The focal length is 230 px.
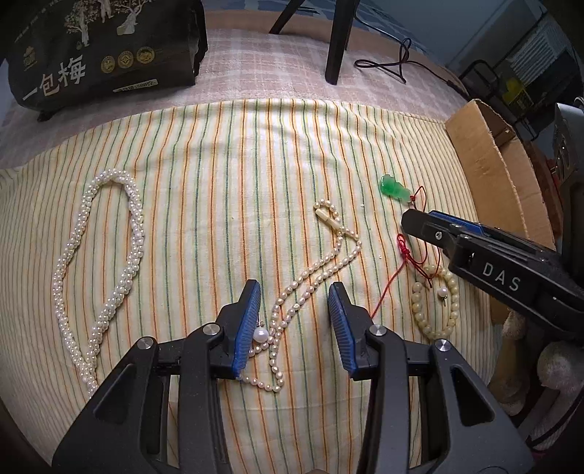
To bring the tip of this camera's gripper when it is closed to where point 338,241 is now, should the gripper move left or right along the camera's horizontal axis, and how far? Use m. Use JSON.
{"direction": "right", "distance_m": 0.029}

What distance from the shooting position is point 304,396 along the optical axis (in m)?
0.107

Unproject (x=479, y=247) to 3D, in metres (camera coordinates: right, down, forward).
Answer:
(0.088, 0.008, 0.078)

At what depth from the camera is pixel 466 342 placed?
142 millimetres

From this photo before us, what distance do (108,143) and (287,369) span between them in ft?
0.663

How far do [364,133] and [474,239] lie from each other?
127mm

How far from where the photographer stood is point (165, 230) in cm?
11.7

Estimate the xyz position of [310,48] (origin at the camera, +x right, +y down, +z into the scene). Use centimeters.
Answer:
(2.2, -22.8, 21.4)

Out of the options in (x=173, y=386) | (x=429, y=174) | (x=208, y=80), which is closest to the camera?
(x=173, y=386)

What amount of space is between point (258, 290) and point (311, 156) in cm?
9.7

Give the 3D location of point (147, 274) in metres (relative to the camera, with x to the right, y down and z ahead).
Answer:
(-0.083, 0.025, 0.108)

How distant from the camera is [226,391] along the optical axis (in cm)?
9.9

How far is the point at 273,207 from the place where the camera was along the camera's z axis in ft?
0.448

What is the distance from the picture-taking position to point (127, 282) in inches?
3.96

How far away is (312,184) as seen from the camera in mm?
148

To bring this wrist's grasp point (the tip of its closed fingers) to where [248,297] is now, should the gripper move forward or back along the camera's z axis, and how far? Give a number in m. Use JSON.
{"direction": "back", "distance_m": 0.030}

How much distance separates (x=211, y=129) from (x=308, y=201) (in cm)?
8.6

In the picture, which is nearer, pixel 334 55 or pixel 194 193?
pixel 194 193

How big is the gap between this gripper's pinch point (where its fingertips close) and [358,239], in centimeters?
5.4

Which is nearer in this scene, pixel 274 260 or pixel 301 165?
pixel 274 260

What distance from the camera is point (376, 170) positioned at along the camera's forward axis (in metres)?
0.166

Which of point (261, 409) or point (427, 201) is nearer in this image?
point (261, 409)

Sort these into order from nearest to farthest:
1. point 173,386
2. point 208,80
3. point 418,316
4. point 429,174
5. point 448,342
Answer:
point 448,342 → point 173,386 → point 418,316 → point 208,80 → point 429,174

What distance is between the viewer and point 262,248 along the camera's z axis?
0.422ft

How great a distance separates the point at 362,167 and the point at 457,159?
156 millimetres

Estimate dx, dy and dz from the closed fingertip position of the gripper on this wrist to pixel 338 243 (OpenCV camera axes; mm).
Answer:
(29, -26, 9)

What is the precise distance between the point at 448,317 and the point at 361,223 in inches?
4.47
